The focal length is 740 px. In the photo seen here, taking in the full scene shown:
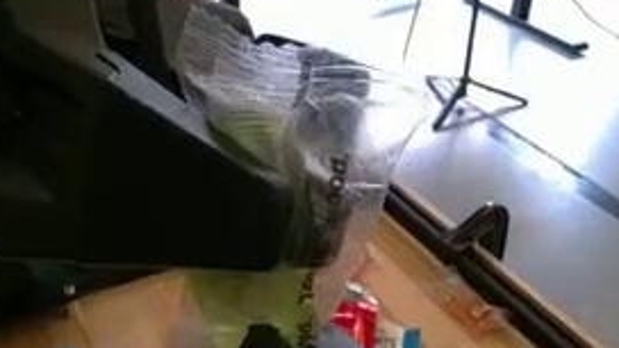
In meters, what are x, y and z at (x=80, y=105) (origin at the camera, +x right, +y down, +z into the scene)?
(-0.036, -0.011, 0.114)

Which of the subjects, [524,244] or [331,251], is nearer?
[331,251]

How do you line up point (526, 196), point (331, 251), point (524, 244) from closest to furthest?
point (331, 251) < point (524, 244) < point (526, 196)

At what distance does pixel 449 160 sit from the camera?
2.571 metres

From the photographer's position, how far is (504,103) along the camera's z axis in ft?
9.656

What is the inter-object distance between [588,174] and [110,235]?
2.565 m

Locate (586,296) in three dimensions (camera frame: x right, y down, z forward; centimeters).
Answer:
(71.3, 32.3, 197.1)

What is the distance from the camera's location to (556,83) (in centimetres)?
310.4

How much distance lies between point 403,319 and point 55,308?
28.9cm

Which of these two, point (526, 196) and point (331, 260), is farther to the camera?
point (526, 196)

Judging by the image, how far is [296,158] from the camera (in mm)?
109

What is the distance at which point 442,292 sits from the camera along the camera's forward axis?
634 mm

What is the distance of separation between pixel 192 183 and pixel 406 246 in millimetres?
592

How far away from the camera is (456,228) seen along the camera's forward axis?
666mm

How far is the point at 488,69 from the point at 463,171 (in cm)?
85.7

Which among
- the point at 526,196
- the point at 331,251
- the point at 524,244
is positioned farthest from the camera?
the point at 526,196

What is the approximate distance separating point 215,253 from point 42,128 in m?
0.040

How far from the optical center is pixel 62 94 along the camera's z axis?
0.119m

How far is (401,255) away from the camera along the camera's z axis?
67.7 centimetres

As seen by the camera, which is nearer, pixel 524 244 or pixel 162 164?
pixel 162 164

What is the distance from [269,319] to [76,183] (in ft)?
0.122

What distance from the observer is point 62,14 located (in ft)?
0.415

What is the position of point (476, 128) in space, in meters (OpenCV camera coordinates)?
(0.600, -0.160, 2.774)
